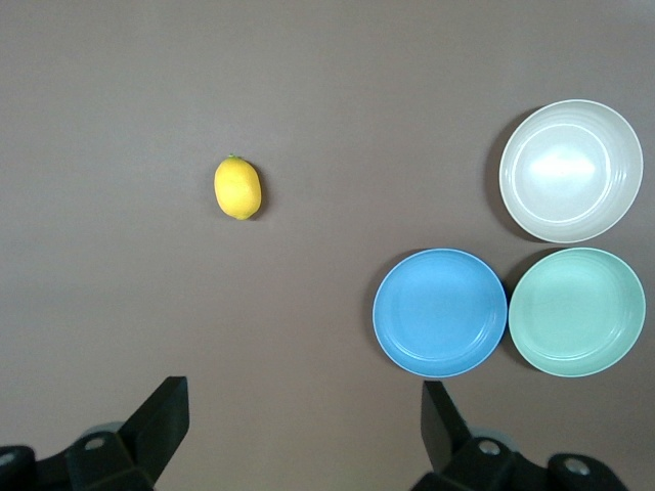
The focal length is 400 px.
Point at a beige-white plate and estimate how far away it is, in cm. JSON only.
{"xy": [570, 170], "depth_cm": 56.8}
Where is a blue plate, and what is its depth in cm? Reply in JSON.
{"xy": [441, 312], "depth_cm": 60.7}
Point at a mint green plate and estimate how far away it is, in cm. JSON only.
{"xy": [577, 312], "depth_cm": 60.0}
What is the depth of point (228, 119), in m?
0.577
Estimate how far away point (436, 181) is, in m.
0.583
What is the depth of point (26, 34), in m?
0.569
